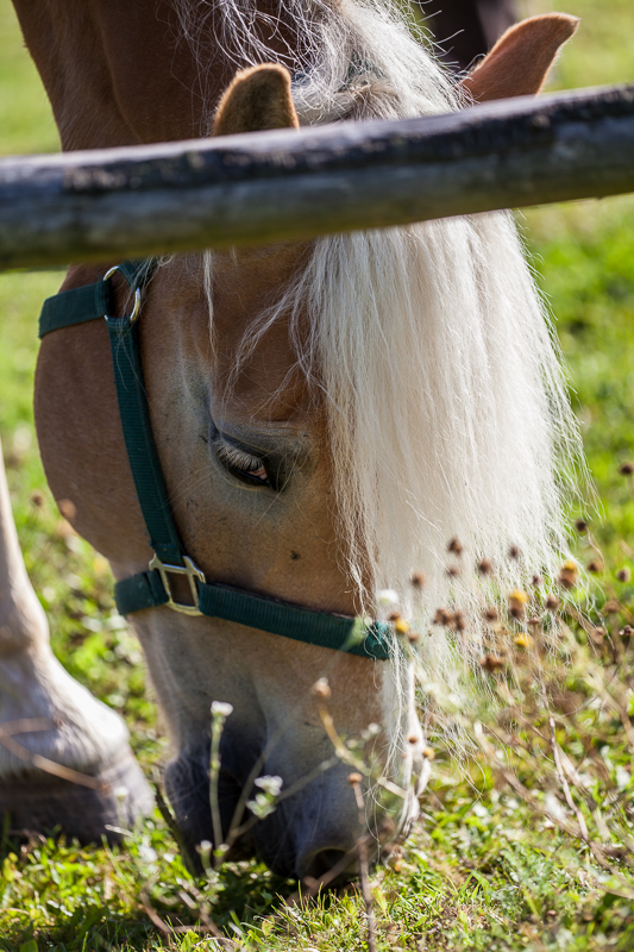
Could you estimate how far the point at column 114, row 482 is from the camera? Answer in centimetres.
91 centimetres
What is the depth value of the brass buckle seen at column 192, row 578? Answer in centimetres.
87 centimetres
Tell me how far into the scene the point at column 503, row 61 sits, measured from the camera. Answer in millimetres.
848 millimetres
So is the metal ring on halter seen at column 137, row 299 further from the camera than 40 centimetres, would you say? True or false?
true
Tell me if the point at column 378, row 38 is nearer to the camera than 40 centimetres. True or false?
false
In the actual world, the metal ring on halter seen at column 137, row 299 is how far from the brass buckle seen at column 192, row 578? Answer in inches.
8 inches
